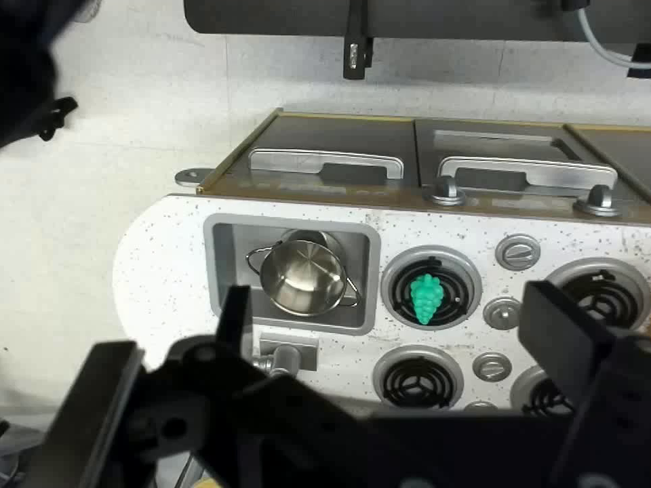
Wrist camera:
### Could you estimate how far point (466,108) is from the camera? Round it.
112 cm.

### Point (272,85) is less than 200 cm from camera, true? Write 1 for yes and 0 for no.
1

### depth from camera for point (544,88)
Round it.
107 cm.

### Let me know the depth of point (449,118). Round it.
109 cm.

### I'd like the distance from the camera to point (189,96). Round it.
122 cm.

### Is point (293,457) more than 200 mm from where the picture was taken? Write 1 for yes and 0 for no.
0

